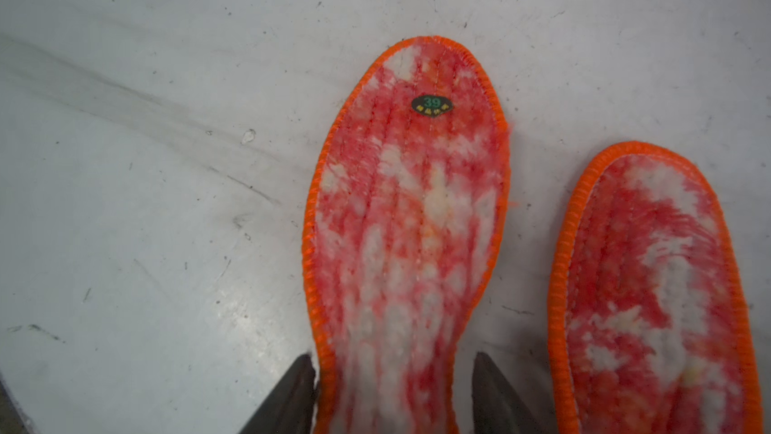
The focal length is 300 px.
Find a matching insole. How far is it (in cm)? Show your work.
Position in the image: (651, 292)
Edge pixels: (549, 322), (743, 298)
Apparent size = √((743 - 549)² + (322 - 298)²) = 195 px
Actual size ≈ 7.6 cm
Depth = focal length · actual size / apparent size = 300 · 7.6 / 195 = 11.7 cm
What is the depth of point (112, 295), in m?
0.131
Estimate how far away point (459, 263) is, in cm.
10.2
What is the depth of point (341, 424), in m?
0.082
